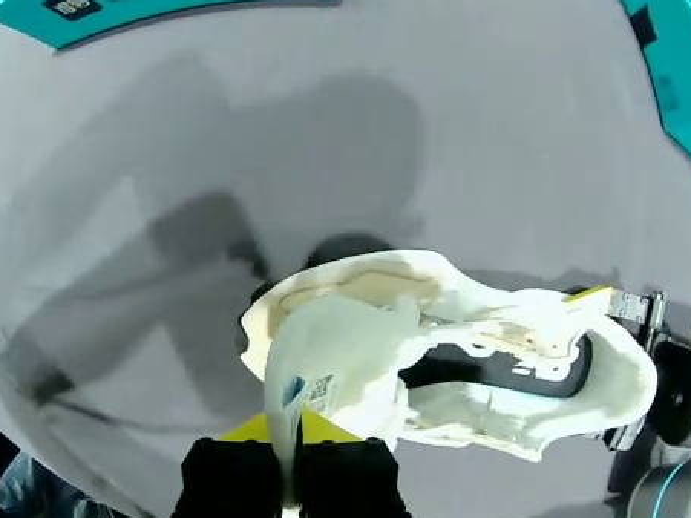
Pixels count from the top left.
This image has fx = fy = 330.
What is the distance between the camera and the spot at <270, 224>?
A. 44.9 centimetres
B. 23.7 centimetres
B

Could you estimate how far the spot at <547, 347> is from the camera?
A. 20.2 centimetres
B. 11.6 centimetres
A

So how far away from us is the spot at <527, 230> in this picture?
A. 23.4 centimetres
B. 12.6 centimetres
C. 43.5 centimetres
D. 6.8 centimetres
A

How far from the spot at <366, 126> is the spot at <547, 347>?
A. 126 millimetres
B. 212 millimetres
B

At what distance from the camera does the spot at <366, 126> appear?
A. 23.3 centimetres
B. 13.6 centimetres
A

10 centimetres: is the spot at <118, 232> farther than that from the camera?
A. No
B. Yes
B

